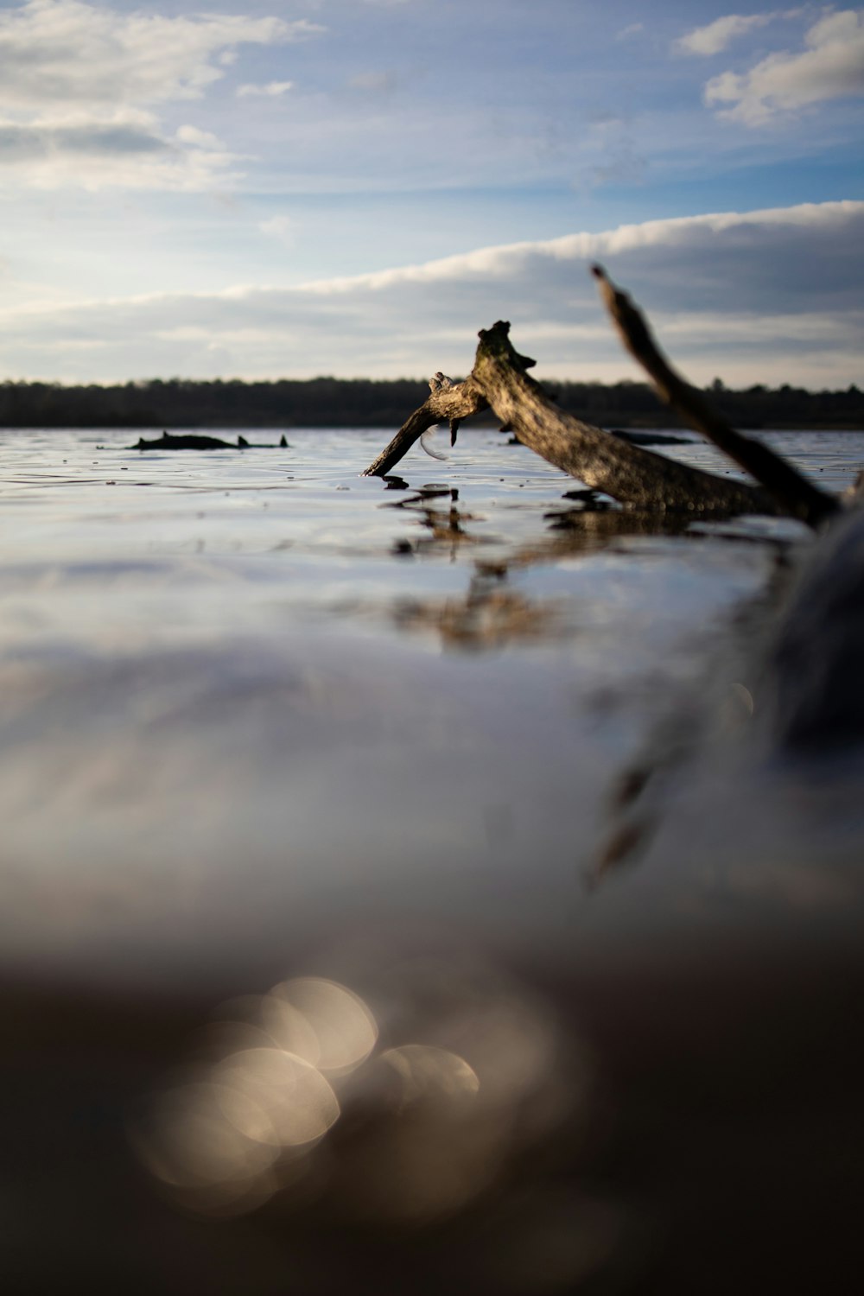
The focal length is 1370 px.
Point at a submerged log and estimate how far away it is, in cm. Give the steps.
Location: (609, 448)
Endpoints: (430, 383), (838, 503)
Span in the image = sqrt((838 - 430)^2 + (503 - 383)^2) = 425 px
True span ≈ 110.0 cm
Depth = focal length * true span / span in the image = 1370 * 110.0 / 425 = 354.6 cm
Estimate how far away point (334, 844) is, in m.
1.361
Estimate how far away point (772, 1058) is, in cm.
115.3
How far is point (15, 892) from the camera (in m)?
1.291
